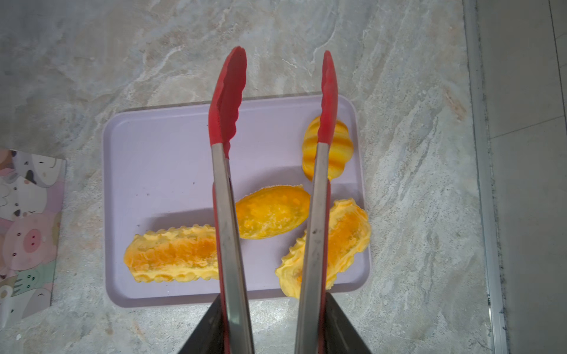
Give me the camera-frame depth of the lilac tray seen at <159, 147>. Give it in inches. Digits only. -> 12.0
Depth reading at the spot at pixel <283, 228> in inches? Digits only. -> 9.9
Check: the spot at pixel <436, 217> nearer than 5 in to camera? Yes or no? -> No
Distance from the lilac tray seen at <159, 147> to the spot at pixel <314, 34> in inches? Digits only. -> 11.5
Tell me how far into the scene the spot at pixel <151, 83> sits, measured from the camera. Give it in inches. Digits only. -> 12.4
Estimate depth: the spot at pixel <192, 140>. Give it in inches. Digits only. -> 12.0
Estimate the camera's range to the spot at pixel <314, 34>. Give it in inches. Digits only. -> 12.4
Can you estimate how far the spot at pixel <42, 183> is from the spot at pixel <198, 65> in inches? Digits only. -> 10.6
